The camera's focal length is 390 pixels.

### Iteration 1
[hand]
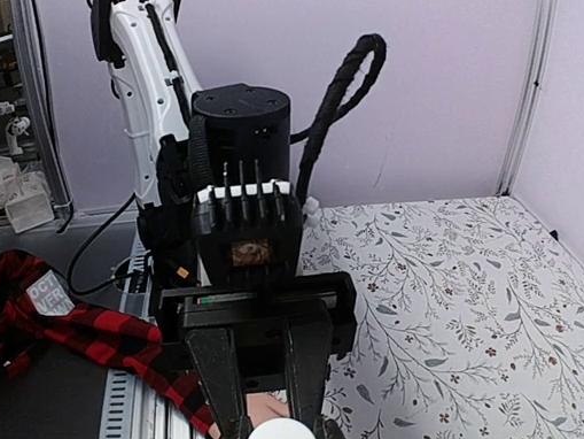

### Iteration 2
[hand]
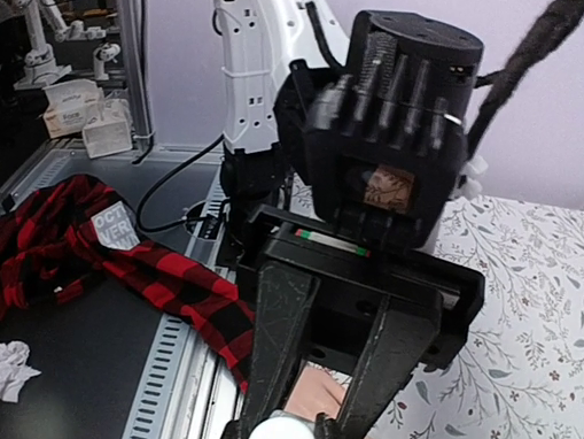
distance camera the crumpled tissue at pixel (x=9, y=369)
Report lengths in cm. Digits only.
34.7
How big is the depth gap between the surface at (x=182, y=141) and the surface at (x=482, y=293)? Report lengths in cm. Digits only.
62.3
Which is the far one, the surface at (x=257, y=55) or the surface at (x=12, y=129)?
surface at (x=12, y=129)
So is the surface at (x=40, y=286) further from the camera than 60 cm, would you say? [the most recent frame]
no
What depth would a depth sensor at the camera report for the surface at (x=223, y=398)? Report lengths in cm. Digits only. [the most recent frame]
38.1
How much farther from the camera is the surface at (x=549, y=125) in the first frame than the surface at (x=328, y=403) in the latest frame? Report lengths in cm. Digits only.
37.0
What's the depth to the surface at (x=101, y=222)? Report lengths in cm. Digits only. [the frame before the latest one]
71.9
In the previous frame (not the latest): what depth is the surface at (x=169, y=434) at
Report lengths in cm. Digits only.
37.9
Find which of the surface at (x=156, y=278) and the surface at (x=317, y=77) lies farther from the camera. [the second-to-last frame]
surface at (x=317, y=77)
